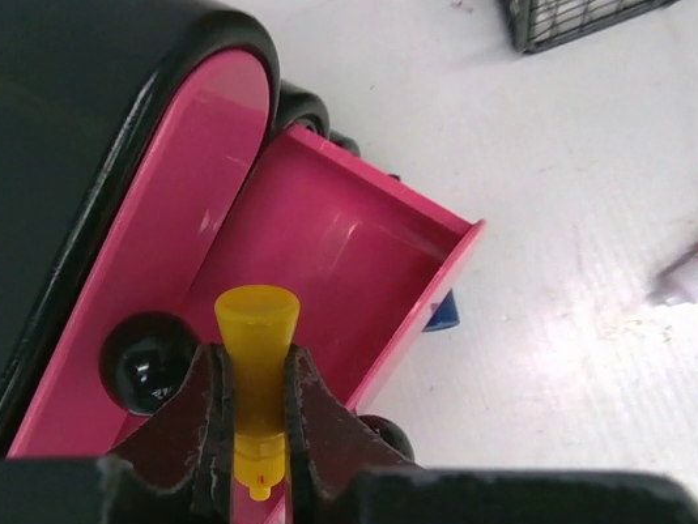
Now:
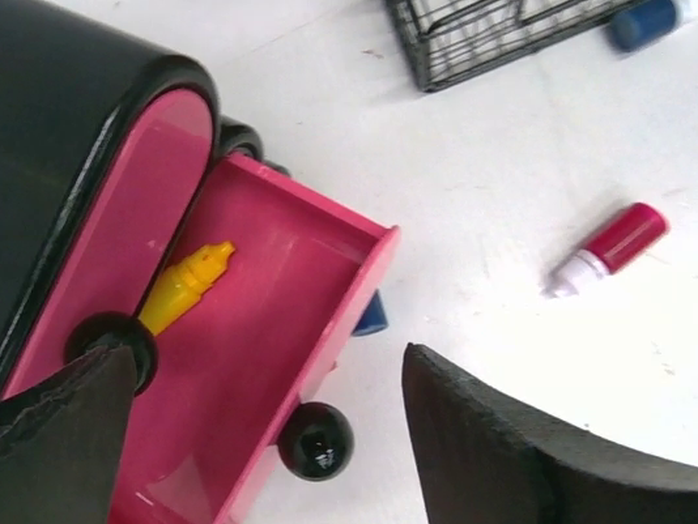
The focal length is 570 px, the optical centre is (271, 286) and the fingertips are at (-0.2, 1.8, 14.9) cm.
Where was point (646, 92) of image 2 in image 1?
out of view
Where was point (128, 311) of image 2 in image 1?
[172, 310]
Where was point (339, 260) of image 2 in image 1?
[410, 252]
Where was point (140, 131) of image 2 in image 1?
[183, 103]
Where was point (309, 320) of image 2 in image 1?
[371, 317]
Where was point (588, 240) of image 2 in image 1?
out of view
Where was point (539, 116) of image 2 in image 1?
[663, 85]
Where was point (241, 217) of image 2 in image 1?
[298, 196]
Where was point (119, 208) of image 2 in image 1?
[159, 193]
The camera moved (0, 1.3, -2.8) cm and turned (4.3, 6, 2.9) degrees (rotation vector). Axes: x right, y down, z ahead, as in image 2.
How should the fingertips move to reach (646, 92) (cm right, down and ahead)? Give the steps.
Same point in image 1: out of view, so can't triangulate
Depth ~ 29.0 cm
Right of the camera ~ 19.4 cm
Down from the camera ~ -10.1 cm
From the fingertips = (right, down, depth) - fingertips = (19.4, -10.1, 29.0) - (-0.2, 1.8, 14.9) = (19.6, -11.9, 14.1) cm
If I closed now, would that point be between the fingertips? no
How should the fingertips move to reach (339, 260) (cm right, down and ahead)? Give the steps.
Same point in image 1: (410, 252)
Lens distortion: small
With the camera's turn undone = (410, 252) rotated by (-4.3, -6, -2.9) degrees = (347, 290)
Shift in y = 290 - 260 = 30 px
Pixels from centre = 290 - 286 = 4 px
Depth = (focal length * move down - pixels from centre * move ahead) / shift = (570 * 1.3 - 4 * (-2.8)) / 30 = (741 - (-11.2)) / 30 = 752.2 / 30 = 25.1 cm
Right of the camera = (x - centre x) * depth / focal length = (339 - 271) * 25.1 / 570 = 3.0 cm
Down from the camera = (y - centre y) * depth / focal length = (260 - 286) * 25.1 / 570 = -1.1 cm
From the fingertips = (right, down, depth) - fingertips = (3.0, -1.1, 25.1) - (-0.2, 1.8, 14.9) = (3.2, -2.9, 10.2) cm
If I closed now, would that point be between the fingertips? no
